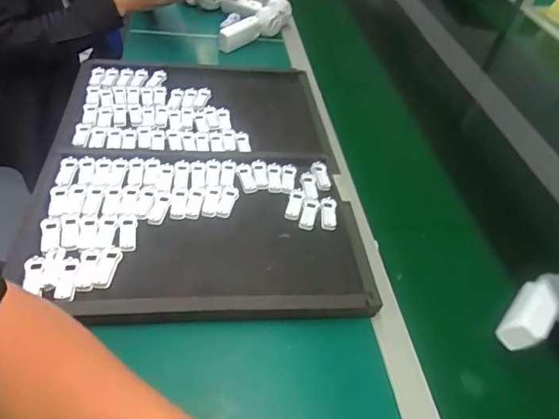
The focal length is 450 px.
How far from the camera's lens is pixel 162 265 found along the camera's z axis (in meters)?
0.549

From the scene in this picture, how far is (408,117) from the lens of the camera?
1.184 metres

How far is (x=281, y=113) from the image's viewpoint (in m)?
0.784

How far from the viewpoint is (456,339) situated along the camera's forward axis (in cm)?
60.6

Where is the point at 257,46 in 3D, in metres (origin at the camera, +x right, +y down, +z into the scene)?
(-0.051, -0.376, 1.041)

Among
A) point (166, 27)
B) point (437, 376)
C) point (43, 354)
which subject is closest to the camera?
point (43, 354)

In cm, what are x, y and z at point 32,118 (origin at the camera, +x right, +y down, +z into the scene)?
(-52.0, -19.2, 94.2)

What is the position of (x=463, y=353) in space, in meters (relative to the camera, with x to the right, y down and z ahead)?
(0.242, 0.190, 0.598)

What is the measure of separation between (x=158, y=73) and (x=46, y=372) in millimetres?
646

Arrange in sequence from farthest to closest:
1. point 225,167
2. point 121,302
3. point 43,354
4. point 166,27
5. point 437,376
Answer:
point 166,27 > point 225,167 > point 437,376 > point 121,302 > point 43,354

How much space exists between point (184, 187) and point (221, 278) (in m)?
0.163

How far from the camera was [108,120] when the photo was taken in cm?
73.5

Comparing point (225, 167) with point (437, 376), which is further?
point (225, 167)

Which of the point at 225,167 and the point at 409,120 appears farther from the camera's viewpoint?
the point at 409,120

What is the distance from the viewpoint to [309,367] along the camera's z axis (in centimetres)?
61.1

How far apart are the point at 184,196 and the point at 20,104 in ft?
1.757

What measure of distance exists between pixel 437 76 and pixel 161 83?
67.9 centimetres

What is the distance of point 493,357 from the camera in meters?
0.584

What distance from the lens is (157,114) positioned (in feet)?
2.494

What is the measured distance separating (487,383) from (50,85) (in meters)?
0.903

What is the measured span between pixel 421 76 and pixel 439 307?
70.1cm

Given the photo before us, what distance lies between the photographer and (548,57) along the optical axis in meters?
1.521

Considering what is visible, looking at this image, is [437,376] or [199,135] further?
[199,135]
